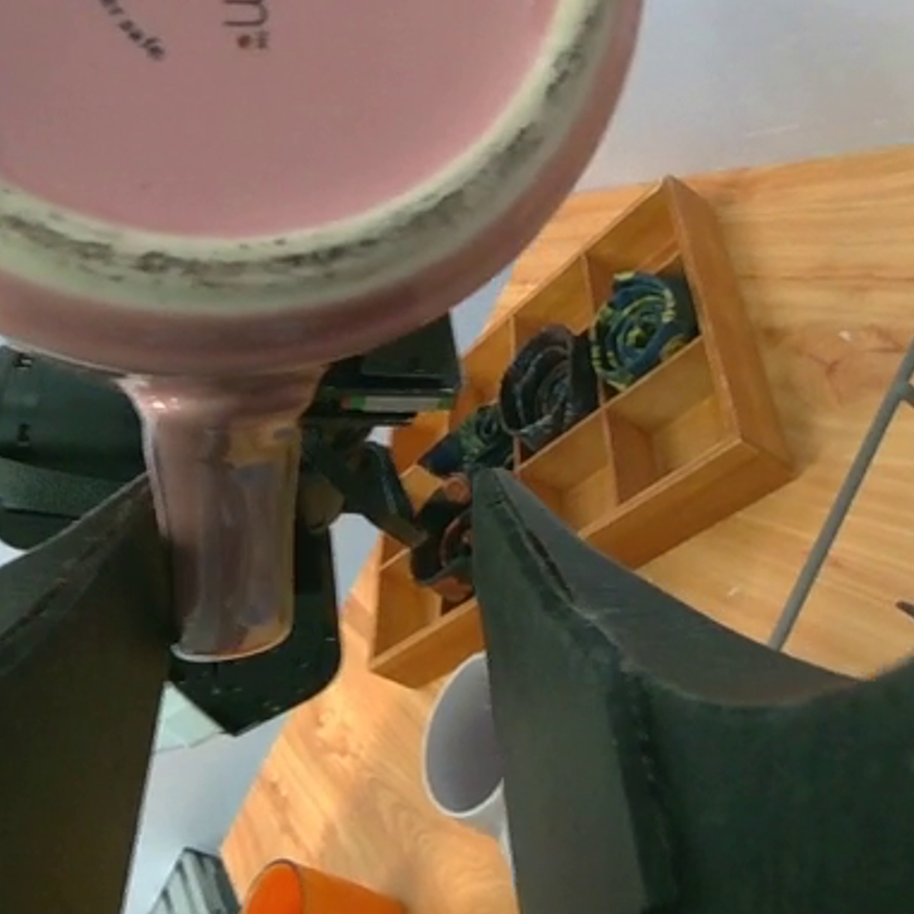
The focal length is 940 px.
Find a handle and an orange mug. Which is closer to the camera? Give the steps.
Handle: pixel (224, 435), depth ≈ 9.7 cm
Orange mug: pixel (298, 908), depth ≈ 59.8 cm
Compare the depths: 9.7 < 59.8
Closer: handle
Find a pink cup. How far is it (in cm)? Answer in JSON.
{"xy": [197, 87], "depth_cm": 7.7}
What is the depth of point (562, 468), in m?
0.654
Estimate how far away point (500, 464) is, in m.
0.693
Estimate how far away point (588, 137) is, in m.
0.084
